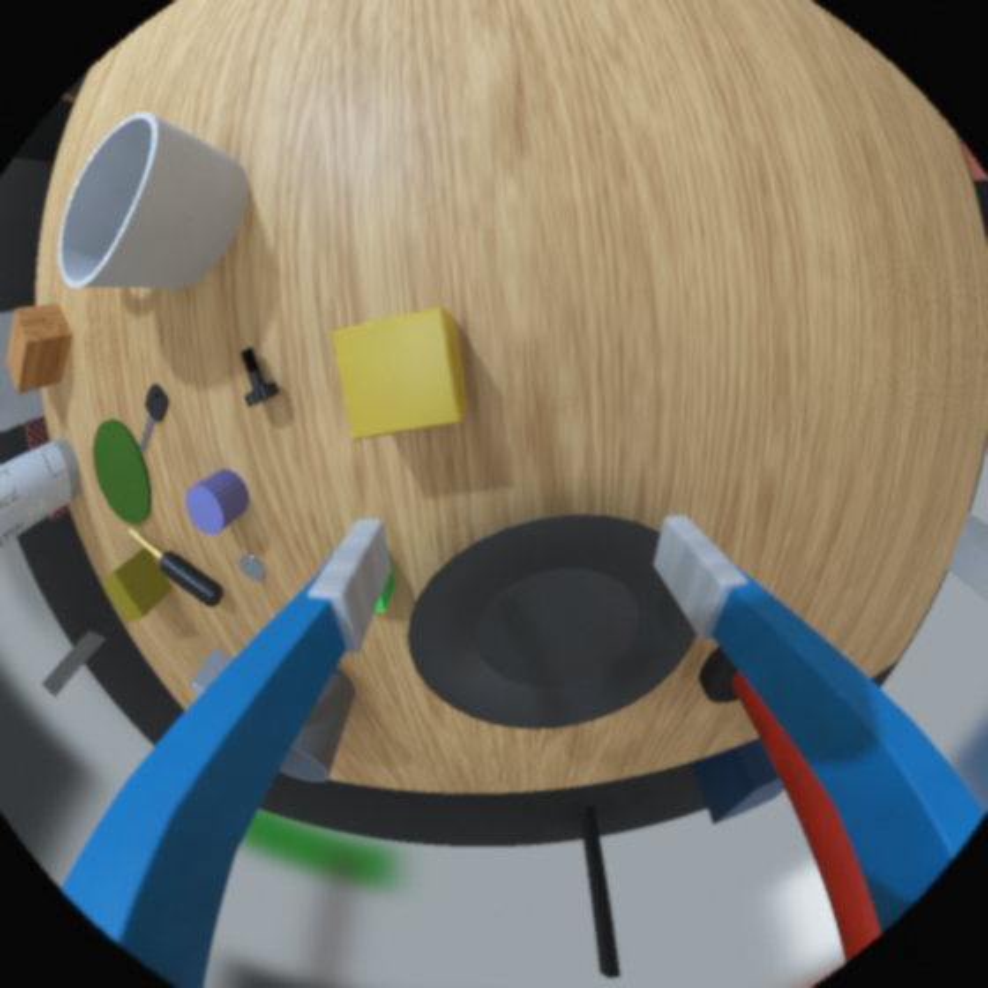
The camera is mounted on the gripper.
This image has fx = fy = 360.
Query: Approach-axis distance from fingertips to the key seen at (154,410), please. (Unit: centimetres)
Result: Approx. 8.5 centimetres
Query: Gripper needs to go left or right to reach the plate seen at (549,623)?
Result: Right
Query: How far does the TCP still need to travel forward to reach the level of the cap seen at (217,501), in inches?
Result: Approx. 2.3 inches
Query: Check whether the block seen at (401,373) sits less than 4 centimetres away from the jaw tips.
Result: No
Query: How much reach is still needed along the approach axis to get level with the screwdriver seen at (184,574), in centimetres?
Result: Approx. 7.2 centimetres
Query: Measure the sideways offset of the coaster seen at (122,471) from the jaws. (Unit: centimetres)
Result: Left 29.9 centimetres
